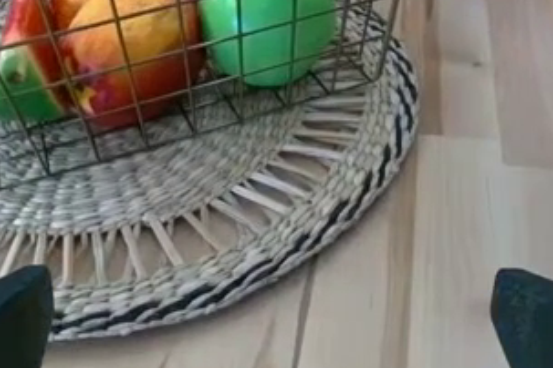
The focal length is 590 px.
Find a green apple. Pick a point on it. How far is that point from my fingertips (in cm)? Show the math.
Where the fingertips would meet: at (277, 293), depth ≈ 11.0 cm
Green apple: at (256, 8), depth ≈ 31.8 cm
Forward = object depth − fingertip depth = 31.8 − 11.0 = 20.8 cm
Right of the fingertips ≈ 0.8 cm
Down from the fingertips ≈ -11.7 cm
Distance = √(forward² + right² + down²) = √(20.8² + 0.8² + (-11.7)²) = 23.9 cm
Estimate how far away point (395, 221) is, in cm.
29.8
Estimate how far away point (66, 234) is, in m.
0.31
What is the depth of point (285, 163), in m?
0.33
